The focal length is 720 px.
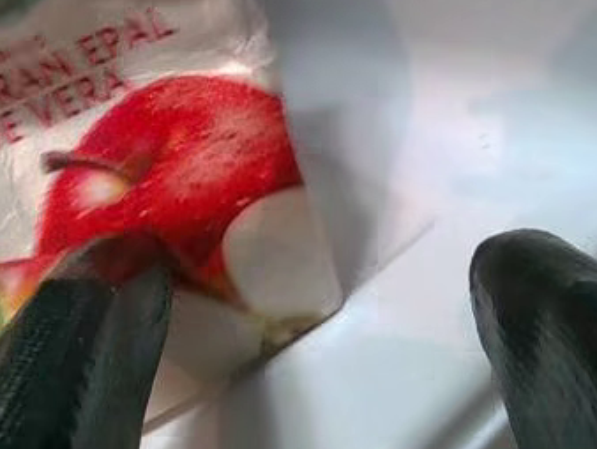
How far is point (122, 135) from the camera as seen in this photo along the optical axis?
0.108m

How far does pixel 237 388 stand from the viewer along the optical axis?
134 mm

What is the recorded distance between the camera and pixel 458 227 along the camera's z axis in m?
0.154

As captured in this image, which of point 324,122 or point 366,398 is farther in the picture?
point 324,122

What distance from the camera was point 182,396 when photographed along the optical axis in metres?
0.129

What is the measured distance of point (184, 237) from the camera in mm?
116

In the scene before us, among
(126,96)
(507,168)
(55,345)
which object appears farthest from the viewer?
(507,168)

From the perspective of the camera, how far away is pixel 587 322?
0.075 meters

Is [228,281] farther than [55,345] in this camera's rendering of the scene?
Yes

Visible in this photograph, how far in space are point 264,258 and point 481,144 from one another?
69 millimetres

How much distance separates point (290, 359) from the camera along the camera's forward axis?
13.6 cm

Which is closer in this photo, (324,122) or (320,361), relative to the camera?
(320,361)

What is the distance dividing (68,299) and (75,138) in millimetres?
32

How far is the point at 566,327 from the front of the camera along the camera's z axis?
0.253 feet

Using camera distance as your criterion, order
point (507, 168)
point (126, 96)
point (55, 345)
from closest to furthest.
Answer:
point (55, 345) → point (126, 96) → point (507, 168)

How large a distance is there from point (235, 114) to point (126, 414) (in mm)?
48

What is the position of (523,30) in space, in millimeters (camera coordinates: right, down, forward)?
(47, -41, 151)

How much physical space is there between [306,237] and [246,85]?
0.030 meters

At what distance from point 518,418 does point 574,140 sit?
7.8 centimetres

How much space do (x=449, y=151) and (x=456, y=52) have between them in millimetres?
24

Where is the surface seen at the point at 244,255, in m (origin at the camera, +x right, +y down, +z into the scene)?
(-0.009, 0.005, 0.122)

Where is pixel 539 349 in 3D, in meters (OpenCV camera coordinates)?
(0.028, 0.014, 0.084)

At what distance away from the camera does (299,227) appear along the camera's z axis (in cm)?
12.4
